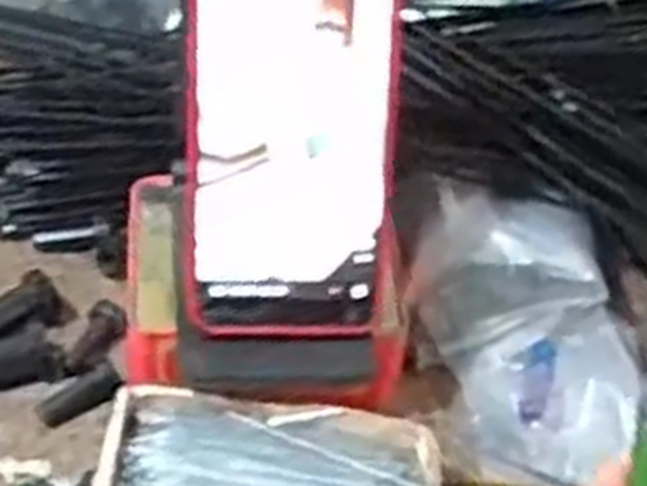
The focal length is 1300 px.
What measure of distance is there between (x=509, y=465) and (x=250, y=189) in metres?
0.165

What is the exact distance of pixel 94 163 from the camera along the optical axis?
2.058ft

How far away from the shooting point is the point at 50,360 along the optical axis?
565 mm

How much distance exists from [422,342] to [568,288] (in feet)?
0.224

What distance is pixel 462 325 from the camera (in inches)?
23.34

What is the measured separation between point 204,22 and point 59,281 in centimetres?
18.9

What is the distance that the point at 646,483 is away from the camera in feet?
1.098

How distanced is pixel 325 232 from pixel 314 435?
83mm

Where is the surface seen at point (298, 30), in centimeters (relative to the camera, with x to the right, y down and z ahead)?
(-1.0, -8.0, 49.4)

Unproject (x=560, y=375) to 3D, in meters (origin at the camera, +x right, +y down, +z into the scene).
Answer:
(0.105, 0.059, 0.581)

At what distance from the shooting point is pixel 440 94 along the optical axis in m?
0.622

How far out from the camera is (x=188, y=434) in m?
0.512

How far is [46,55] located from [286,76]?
0.163 m

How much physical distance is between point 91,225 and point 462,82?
192mm

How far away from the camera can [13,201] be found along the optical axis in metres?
0.633

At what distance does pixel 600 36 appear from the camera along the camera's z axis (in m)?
0.685

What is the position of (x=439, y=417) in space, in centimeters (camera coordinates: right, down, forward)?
(5.1, 7.7, 57.2)

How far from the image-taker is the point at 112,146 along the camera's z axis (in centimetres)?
62.5
